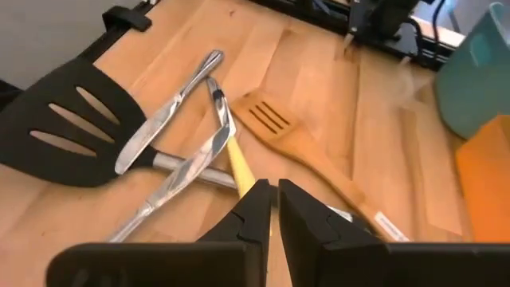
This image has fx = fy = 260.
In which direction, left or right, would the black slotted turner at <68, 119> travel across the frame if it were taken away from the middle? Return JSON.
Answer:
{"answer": "left"}
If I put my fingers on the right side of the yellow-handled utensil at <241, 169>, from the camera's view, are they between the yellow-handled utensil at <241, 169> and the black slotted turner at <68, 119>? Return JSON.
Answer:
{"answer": "no"}
